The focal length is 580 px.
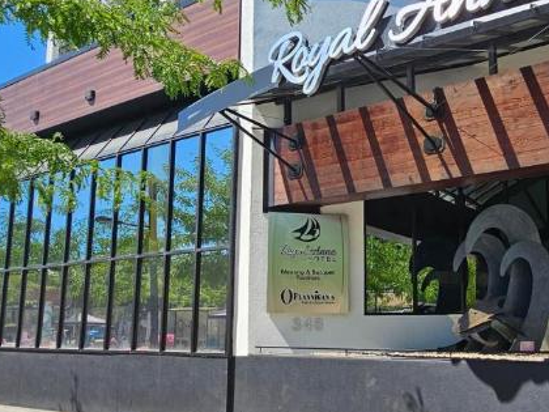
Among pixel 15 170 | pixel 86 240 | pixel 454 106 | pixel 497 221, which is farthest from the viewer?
pixel 86 240

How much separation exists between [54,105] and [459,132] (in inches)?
461

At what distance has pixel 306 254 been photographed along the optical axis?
1082 cm

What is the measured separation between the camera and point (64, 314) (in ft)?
49.5

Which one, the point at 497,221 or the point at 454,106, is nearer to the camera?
the point at 454,106

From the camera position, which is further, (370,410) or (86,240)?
(86,240)

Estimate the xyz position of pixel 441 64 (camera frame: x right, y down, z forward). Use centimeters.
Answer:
(292, -240, 964)

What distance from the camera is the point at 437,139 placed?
8.52 m

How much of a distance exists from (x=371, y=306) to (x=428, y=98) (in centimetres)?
448

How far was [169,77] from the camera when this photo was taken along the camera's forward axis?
306 inches

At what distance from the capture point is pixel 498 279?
34.5 feet

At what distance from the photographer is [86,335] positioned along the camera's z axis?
14190mm

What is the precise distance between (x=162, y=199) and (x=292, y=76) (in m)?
5.04

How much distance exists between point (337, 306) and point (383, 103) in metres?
3.85

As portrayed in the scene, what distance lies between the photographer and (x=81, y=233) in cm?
1532

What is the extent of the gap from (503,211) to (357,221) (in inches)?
117

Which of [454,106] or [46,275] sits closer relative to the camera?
[454,106]

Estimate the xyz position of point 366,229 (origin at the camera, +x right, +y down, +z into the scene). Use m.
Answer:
(2.02, 0.51, 11.86)

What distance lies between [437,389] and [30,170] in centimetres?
598

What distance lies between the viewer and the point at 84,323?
14379 mm

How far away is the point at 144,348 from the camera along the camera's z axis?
41.8ft

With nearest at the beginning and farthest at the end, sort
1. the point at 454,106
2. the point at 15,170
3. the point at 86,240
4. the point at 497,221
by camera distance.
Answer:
the point at 15,170, the point at 454,106, the point at 497,221, the point at 86,240

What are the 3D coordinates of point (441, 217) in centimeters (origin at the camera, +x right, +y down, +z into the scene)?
(419, 30, 1367)
